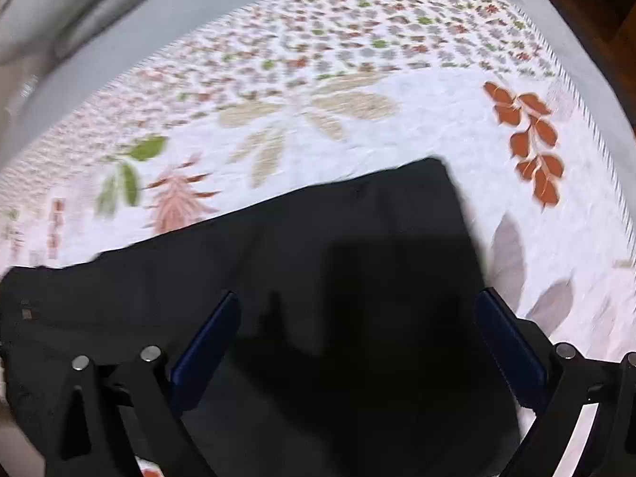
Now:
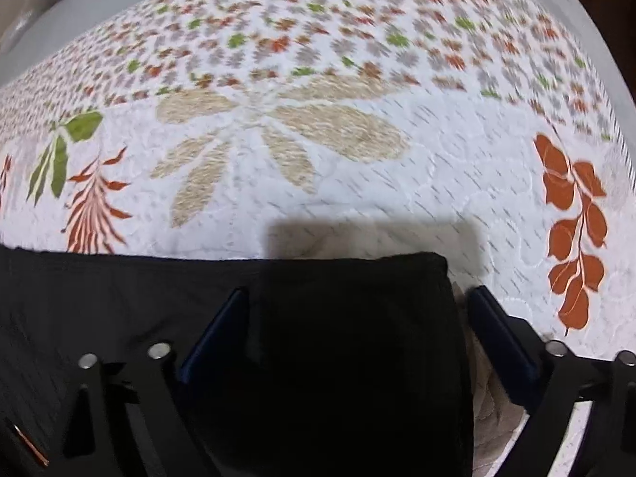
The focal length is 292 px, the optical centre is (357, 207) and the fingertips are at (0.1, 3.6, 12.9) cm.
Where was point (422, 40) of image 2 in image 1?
[396, 40]
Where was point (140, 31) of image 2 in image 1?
[177, 70]
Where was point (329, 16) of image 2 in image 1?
[329, 36]
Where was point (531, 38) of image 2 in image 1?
[477, 17]
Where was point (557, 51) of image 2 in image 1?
[499, 22]
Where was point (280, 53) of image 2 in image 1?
[304, 68]
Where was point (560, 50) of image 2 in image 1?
[502, 20]
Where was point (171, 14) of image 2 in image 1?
[202, 54]
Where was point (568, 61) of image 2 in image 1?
[509, 26]
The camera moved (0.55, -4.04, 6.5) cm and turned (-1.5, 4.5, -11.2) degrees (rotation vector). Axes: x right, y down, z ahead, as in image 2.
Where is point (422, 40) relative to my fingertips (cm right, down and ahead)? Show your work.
Same point in image 1: (396, 40)
Lens distortion: too large to triangulate
Estimated depth ≈ 14.1 cm
Right of the camera ≈ 3.7 cm
Down from the camera ≈ -9.4 cm
Offset = (right, down, depth) − fingertips = (3.7, -9.4, 14.1) − (0.1, 3.6, 12.9) = (3.6, -13.0, 1.2) cm
Between the fingers? no
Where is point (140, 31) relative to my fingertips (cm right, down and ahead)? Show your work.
Same point in image 1: (177, 70)
Lens distortion: too large to triangulate
Estimated depth ≈ 16.0 cm
Right of the camera ≈ -18.3 cm
Down from the camera ≈ -14.9 cm
Offset = (right, down, depth) − fingertips = (-18.3, -14.9, 16.0) − (0.1, 3.6, 12.9) = (-18.4, -18.5, 3.1) cm
Between the fingers? no
